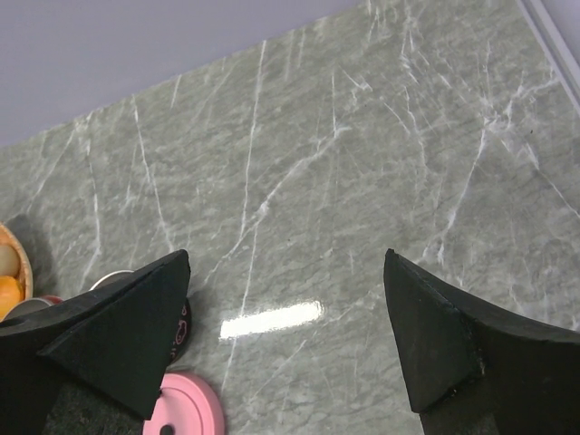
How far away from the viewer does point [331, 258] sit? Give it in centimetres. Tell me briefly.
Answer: 41.1 cm or so.
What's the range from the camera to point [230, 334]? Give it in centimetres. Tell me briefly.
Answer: Close to 42.0 cm.
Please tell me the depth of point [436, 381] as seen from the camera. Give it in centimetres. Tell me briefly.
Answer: Looks like 9.0 cm.
